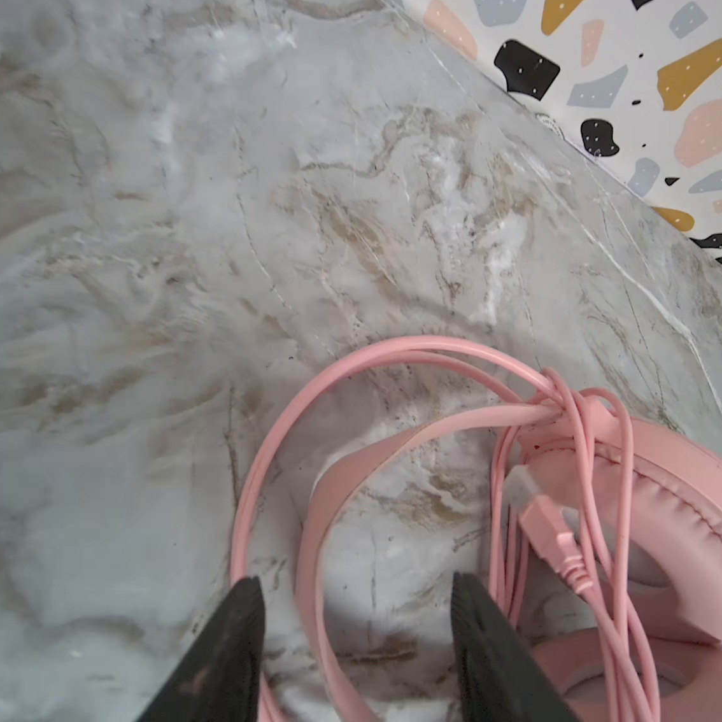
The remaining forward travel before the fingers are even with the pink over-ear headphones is 2.8 inches.
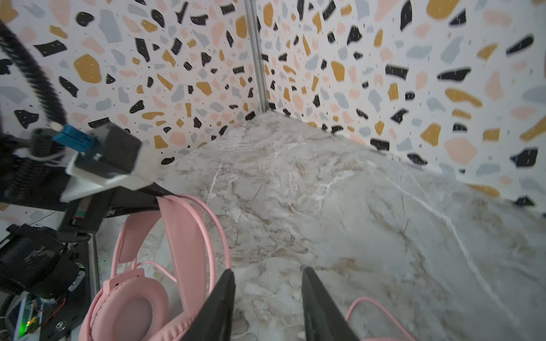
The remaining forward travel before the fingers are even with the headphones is 3.4 inches.
